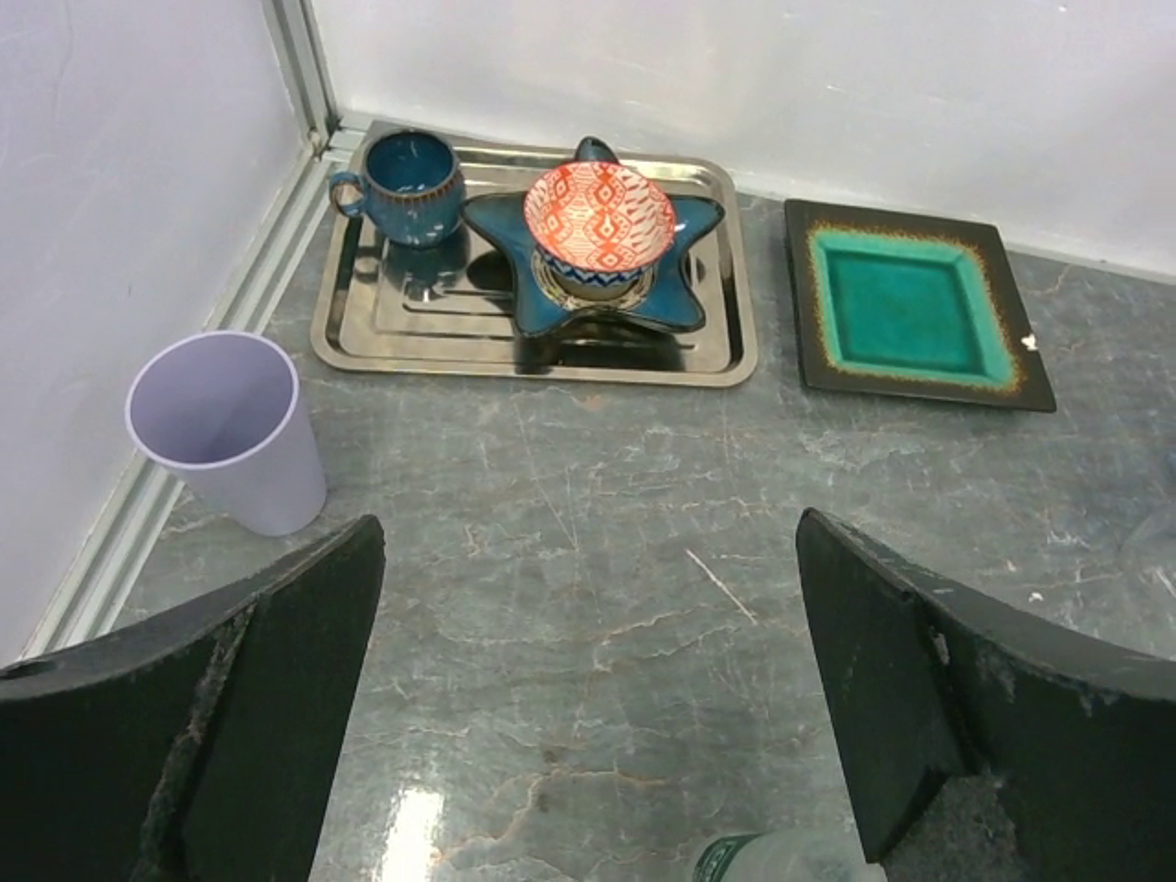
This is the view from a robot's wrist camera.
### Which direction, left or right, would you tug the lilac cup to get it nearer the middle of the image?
Right.

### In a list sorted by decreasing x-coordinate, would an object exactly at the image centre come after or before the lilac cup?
Before.

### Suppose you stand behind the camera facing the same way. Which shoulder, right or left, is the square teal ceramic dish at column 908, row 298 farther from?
Left.

